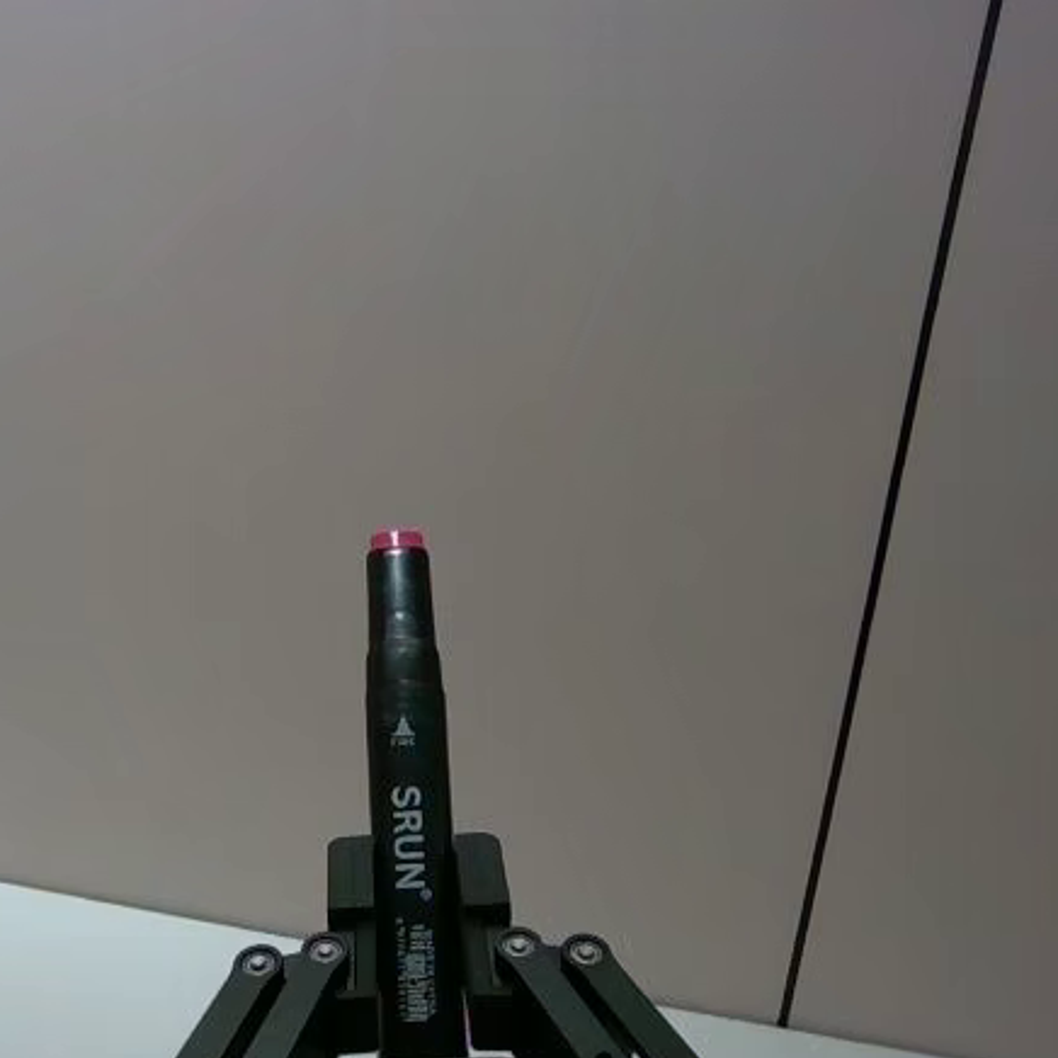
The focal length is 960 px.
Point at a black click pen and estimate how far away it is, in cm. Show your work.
Position in the image: (408, 734)
Opposite edges: (369, 795), (447, 792)
Size in pixels = √((447 - 369)² + (795 - 792)²) = 78 px
True size ≈ 1.3 cm
Distance from the camera = focal length · true size / size in pixels = 960 · 1.3 / 78 = 16.0 cm
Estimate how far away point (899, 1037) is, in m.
0.450
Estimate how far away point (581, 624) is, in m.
0.427
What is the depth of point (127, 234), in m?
0.424
